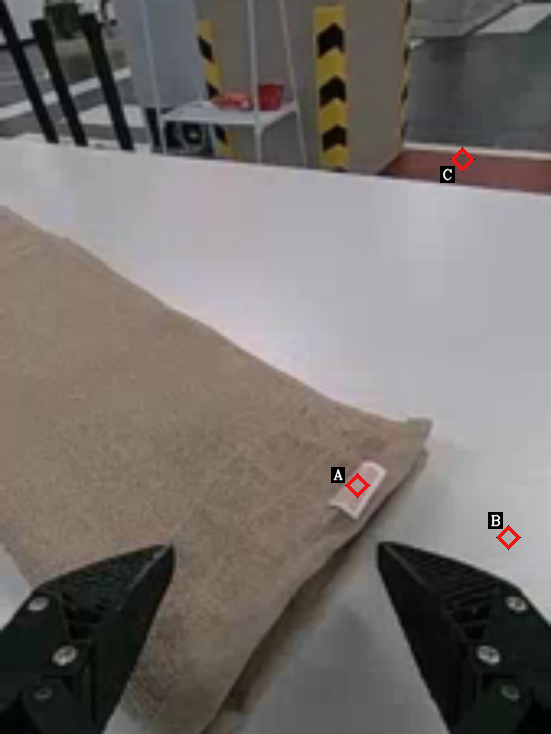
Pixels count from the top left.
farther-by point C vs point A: 2452mm
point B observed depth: 210mm
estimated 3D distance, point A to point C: 2896mm
